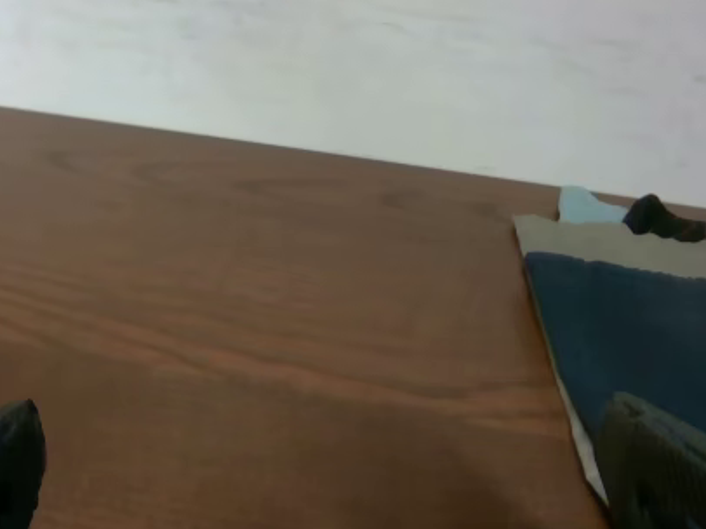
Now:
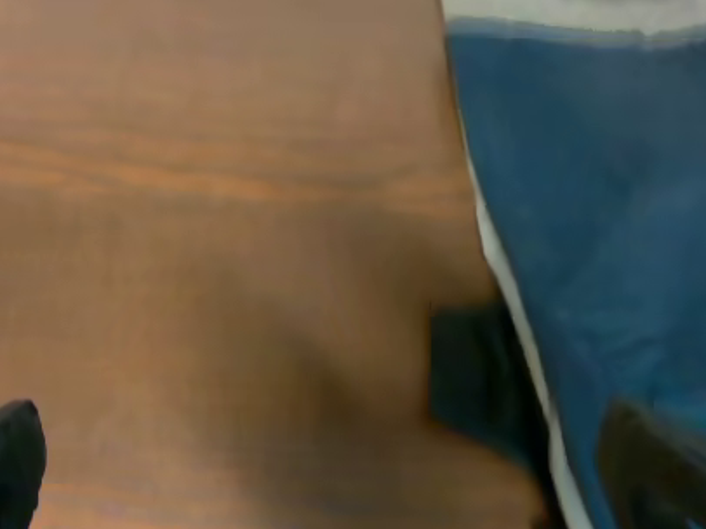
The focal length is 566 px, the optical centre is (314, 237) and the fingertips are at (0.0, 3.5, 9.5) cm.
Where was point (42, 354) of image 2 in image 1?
[106, 527]
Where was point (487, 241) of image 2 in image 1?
[588, 464]
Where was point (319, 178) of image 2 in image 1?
[402, 383]
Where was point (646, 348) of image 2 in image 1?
out of view
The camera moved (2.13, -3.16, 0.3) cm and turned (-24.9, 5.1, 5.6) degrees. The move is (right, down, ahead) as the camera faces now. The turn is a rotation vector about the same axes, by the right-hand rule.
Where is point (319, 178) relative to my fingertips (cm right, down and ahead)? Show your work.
In image 1: (402, 383)
Lens distortion: small
Corrected for the turn = (402, 383) rotated by (24.9, -5.1, -5.6) degrees = (351, 126)
Parallax in y = 126 − 178 = -52 px
Pixels from centre = 126 − 237 = -111 px
Depth = (focal length × move down − pixels from centre × move ahead) ÷ parallax = (566 × (-3.16) − (-111) × 0.3) ÷ (-52) = (-1788.56 − (-33.3)) ÷ (-52) = -1755.26 ÷ (-52) = 33.8 cm
Right of the camera = (x − centre x) × depth ÷ focal length = (319 − 314) × 33.8 ÷ 566 = 0.3 cm
Down from the camera = (y − centre y) × depth ÷ focal length = (178 − 237) × 33.8 ÷ 566 = -3.5 cm
From the fingertips = (right, down, depth) − fingertips = (0.3, -3.5, 33.8) − (0.0, 3.5, 9.5) = (0.3, -7.0, 24.3) cm
Would the fingertips close on that exact spot? no
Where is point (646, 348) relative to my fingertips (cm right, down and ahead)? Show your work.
In image 1: out of view, so can't triangulate
Depth ≈ 25.4 cm
Right of the camera = (x − centre x) × depth ÷ focal length = (646 − 314) × 25.4 ÷ 566 = 14.9 cm
Down from the camera = (y − centre y) × depth ÷ focal length = (348 − 237) × 25.4 ÷ 566 = 5.0 cm
From the fingertips = (right, down, depth) − fingertips = (14.9, 5.0, 25.4) − (0.0, 3.5, 9.5) = (14.9, 1.5, 15.9) cm
Would the fingertips close on that exact spot? no
